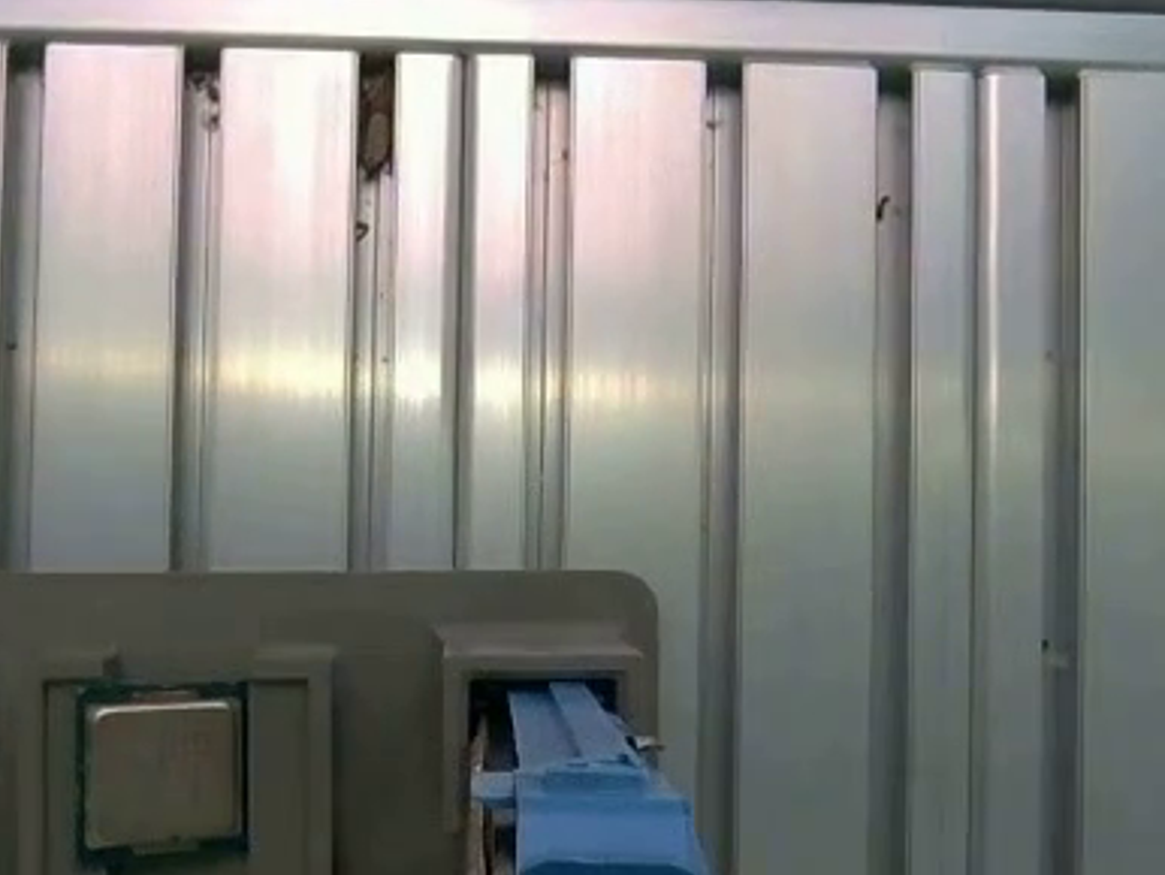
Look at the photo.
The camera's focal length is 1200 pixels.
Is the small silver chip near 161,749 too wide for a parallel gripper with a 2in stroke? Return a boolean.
false
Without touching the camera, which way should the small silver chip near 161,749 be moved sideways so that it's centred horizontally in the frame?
right
